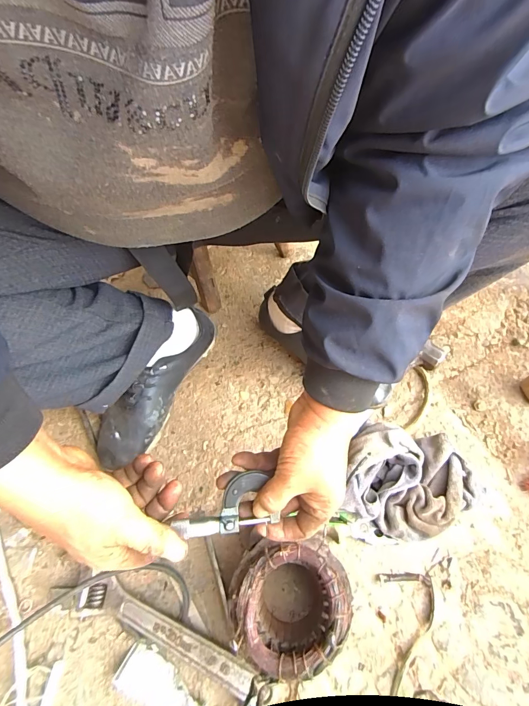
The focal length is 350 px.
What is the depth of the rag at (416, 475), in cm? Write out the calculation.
Edge pixels: (346, 485), (475, 485)
Real size ≈ 17.9 cm
Size in pixels = 475 − 346 = 129 px
Distance from the camera = focal length × real size / size in pixels = 350 × 17.9 / 129 = 48.6 cm
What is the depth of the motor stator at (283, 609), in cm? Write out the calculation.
Edge pixels: (290, 543), (290, 681)
Real size ≈ 15.1 cm
Size in pixels = 681 − 543 = 138 px
Distance from the camera = focal length × real size / size in pixels = 350 × 15.1 / 138 = 38.3 cm
